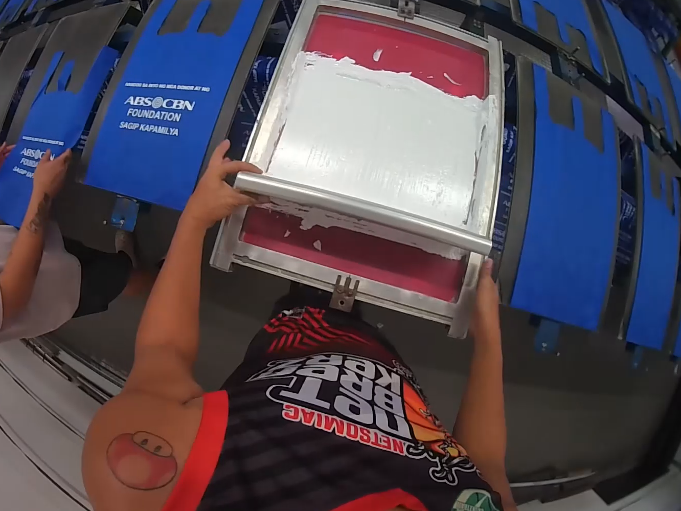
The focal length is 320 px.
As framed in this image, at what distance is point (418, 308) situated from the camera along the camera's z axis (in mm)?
534

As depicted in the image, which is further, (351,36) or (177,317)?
(351,36)

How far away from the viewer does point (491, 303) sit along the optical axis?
47.1cm

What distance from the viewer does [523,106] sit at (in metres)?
0.589

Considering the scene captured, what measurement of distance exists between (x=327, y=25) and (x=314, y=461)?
0.756 m

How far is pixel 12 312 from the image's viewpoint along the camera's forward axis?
0.359m

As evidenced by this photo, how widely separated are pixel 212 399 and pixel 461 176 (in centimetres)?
55.5

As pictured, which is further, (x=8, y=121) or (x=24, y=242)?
(x=8, y=121)

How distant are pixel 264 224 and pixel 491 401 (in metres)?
0.488

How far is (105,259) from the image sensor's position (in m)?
0.984

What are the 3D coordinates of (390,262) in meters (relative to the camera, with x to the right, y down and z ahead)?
(0.089, 0.013, 0.559)

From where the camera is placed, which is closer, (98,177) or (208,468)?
(208,468)

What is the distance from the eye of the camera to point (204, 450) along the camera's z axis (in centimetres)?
15.4

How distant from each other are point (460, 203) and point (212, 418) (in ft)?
1.769

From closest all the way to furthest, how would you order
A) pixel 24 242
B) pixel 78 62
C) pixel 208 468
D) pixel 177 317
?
pixel 208 468, pixel 177 317, pixel 24 242, pixel 78 62

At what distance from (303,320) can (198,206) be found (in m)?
0.305

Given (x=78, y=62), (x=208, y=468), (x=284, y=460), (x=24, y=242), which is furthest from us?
(x=78, y=62)

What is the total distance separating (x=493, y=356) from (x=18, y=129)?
56.02 inches

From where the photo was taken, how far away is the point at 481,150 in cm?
55.9

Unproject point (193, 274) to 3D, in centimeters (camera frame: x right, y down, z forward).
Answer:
(-20.4, 2.7, 40.5)

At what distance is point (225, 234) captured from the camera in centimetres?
52.5

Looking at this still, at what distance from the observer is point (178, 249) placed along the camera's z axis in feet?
1.288

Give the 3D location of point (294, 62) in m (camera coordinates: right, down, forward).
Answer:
(-0.077, -0.386, 0.541)
